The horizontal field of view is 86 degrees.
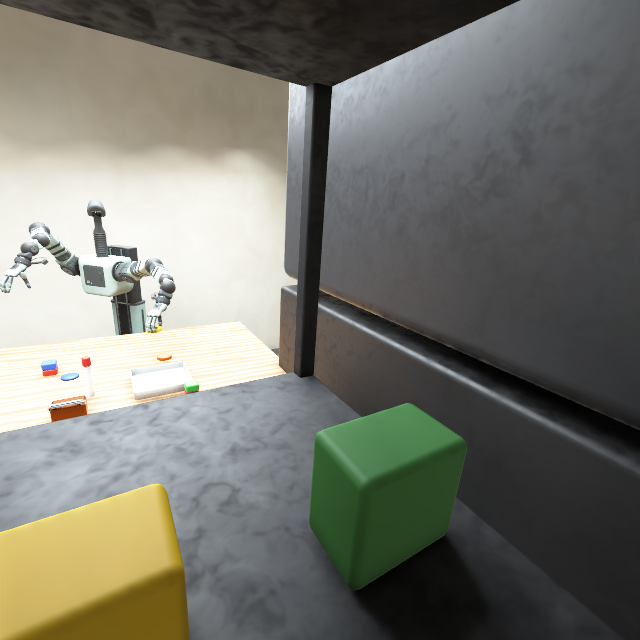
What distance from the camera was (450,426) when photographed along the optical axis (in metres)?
0.827

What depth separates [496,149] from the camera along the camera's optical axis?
66.0cm

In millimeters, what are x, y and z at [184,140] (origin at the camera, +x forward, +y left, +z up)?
(2807, 1106, 1466)

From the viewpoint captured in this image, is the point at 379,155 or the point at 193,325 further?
the point at 193,325

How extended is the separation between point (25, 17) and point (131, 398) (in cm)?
261.5

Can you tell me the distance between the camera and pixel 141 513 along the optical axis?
0.247 m

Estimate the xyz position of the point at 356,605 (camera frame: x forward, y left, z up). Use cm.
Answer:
(31.8, -3.4, -26.4)

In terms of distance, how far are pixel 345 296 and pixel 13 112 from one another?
2.702 metres

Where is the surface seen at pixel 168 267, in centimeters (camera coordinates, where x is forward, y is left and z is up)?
(303.0, 133.5, 46.3)

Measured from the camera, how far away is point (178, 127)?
9.053ft

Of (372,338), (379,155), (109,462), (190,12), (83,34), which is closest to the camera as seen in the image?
(190,12)

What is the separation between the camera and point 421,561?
362 mm

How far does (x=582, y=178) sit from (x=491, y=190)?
0.155m

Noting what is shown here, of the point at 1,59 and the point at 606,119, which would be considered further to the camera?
the point at 1,59

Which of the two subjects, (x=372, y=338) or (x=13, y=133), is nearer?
(x=372, y=338)

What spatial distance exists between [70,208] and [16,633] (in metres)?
3.091

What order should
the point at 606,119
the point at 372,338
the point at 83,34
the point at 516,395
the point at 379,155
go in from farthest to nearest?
the point at 83,34, the point at 372,338, the point at 379,155, the point at 516,395, the point at 606,119

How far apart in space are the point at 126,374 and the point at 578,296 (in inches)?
63.35

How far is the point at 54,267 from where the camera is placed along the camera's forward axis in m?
2.614

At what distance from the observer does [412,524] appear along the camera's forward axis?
0.340 m

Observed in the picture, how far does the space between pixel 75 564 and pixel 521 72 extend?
871 millimetres

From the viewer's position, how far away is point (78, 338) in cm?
283.5

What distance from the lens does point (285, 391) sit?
0.676 meters
